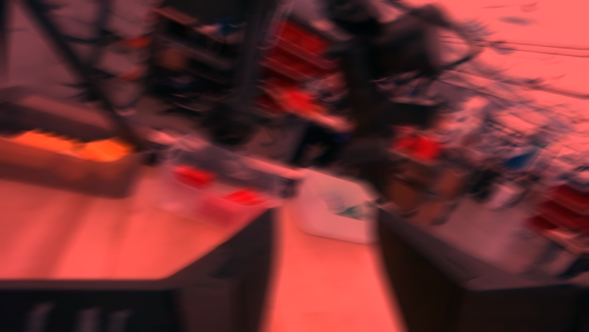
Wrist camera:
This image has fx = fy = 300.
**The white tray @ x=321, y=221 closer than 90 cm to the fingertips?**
yes

